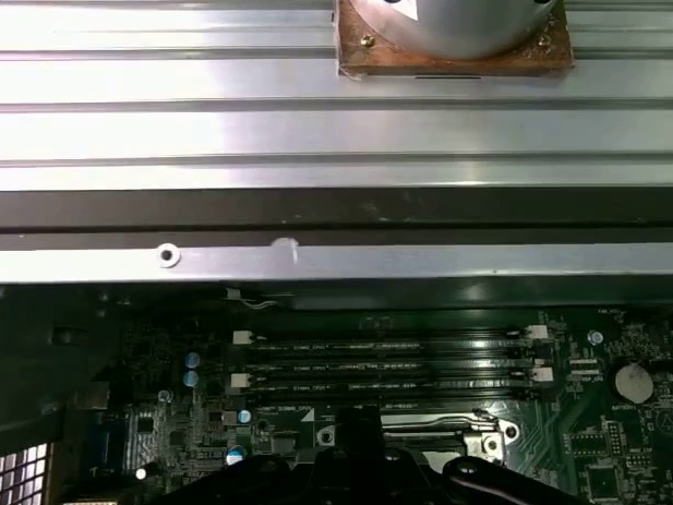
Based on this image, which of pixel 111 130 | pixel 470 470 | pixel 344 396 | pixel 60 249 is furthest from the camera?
pixel 111 130

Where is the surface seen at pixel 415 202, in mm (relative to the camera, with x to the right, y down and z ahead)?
(16, -10, 88)

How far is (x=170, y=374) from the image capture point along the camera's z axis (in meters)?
0.22

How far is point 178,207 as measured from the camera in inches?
3.37

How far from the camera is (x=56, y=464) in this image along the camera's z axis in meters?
0.18

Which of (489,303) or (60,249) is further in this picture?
(489,303)

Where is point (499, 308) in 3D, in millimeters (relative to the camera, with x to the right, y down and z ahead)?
(86, 30, 230)

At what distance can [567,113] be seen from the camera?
28.8 cm

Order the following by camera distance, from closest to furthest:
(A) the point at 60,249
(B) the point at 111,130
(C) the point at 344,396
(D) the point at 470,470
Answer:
(A) the point at 60,249 → (D) the point at 470,470 → (C) the point at 344,396 → (B) the point at 111,130

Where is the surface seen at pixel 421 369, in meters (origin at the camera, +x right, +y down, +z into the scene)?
(0.044, 0.061, 0.226)

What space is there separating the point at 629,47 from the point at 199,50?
0.978ft

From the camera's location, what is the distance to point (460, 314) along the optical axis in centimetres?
23.1

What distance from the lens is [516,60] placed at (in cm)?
28.8

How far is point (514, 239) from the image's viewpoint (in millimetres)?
88

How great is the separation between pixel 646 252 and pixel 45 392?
18.5cm

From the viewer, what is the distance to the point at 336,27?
0.959ft

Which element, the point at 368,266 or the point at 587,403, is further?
the point at 587,403

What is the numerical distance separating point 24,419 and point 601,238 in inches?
7.48

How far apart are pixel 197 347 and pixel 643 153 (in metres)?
0.30

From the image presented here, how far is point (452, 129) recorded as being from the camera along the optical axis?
28.3cm

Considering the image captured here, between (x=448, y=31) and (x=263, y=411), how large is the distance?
24.8cm

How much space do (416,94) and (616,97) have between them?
136 millimetres

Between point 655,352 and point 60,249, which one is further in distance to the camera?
point 655,352
